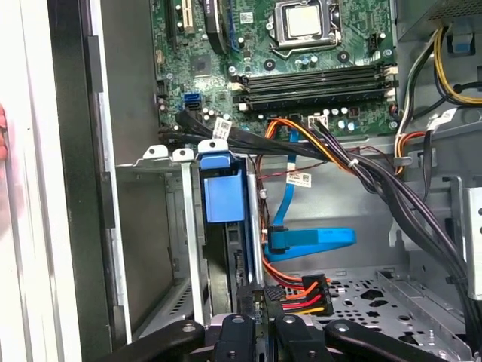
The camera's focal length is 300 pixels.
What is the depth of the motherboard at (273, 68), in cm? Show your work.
Actual span ≈ 24.2 cm
Endpoints: (156, 68), (396, 68)
Apparent span = 396 - 156 = 240 px
Depth = focal length * actual span / apparent span = 300 * 24.2 / 240 = 30.2 cm
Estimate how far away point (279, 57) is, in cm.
30.8
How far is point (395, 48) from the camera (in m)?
0.307
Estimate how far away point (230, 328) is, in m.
0.103
